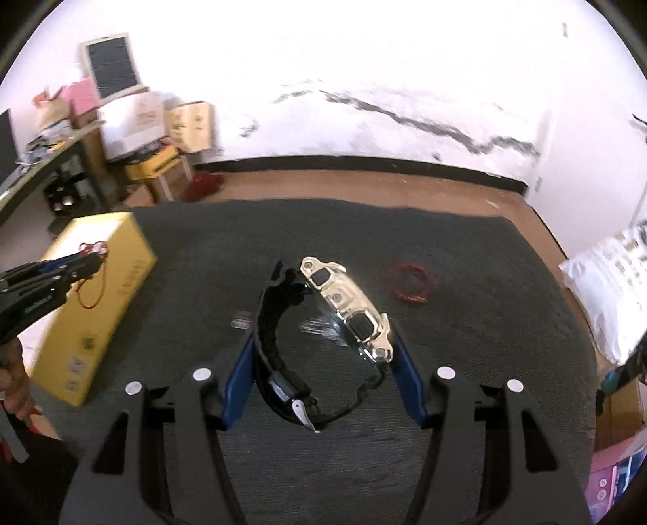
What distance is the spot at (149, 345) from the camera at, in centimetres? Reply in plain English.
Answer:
Looking through the camera, the spot at (149, 345) is about 25.8 centimetres away.
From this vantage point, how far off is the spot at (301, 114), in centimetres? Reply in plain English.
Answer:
The range from the camera to the spot at (301, 114) is 131.6 centimetres.
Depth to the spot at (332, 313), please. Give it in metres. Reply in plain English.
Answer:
The spot at (332, 313) sits 0.101 metres from the camera.
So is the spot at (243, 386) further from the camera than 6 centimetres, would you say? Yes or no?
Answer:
yes
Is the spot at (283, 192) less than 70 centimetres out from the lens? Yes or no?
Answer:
no
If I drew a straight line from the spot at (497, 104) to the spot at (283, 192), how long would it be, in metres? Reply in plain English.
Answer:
A straight line from the spot at (497, 104) to the spot at (283, 192) would be 1.475 metres long.
